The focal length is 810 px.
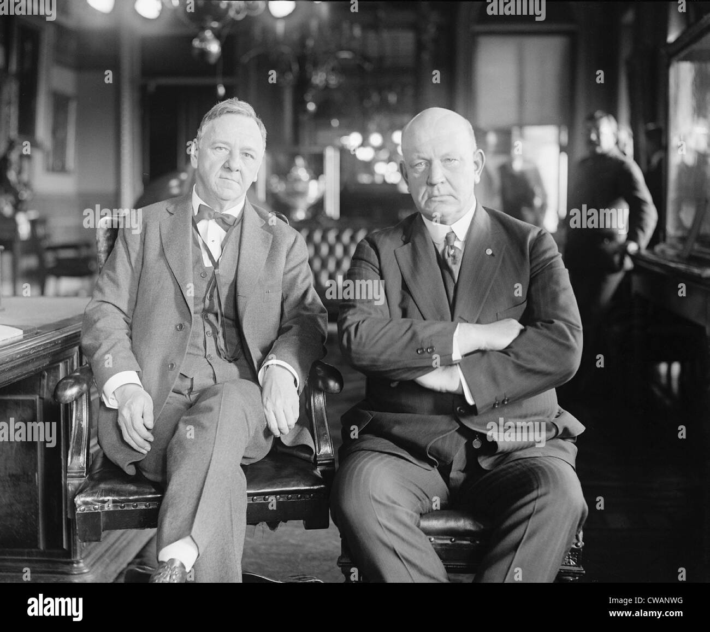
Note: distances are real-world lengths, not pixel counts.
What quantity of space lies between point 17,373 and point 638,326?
3777mm

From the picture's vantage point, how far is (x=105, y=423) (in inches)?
87.4

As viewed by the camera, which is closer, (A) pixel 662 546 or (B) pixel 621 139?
(A) pixel 662 546

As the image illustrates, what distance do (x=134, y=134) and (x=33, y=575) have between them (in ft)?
30.6

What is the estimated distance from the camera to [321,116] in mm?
14484

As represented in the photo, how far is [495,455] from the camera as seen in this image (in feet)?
6.97

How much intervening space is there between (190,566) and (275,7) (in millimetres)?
5449

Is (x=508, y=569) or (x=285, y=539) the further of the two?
(x=285, y=539)

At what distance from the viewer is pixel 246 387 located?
2.25 meters

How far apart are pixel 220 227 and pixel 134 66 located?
9.49 meters

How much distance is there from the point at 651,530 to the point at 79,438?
2.20 meters

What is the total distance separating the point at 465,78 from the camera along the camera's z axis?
992 cm

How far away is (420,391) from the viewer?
2195 millimetres

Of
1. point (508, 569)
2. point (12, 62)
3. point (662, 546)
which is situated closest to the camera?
point (508, 569)

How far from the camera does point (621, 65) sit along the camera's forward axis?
941 cm

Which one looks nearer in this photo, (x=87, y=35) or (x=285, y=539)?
(x=285, y=539)

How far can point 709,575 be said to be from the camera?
269cm

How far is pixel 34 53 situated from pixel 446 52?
5.00 m

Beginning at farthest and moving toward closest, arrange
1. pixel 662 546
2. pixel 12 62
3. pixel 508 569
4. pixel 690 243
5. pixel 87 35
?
pixel 87 35 > pixel 12 62 > pixel 690 243 > pixel 662 546 > pixel 508 569

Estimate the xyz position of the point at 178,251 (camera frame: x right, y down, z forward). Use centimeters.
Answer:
(-52, -19, 237)

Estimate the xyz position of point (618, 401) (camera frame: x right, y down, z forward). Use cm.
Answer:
(170, 55, 520)

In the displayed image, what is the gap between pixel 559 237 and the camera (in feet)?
28.0

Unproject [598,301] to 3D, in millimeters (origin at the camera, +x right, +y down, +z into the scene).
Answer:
(1569, -93, 5195)
